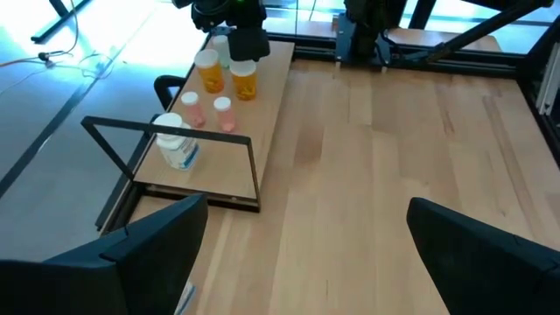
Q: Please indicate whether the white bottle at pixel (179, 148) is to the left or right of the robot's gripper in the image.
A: Left
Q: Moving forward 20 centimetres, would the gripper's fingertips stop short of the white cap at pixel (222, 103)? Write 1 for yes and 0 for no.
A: 1
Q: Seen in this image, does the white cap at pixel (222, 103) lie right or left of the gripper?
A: Left
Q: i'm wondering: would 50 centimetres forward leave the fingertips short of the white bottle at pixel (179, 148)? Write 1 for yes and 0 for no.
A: 0
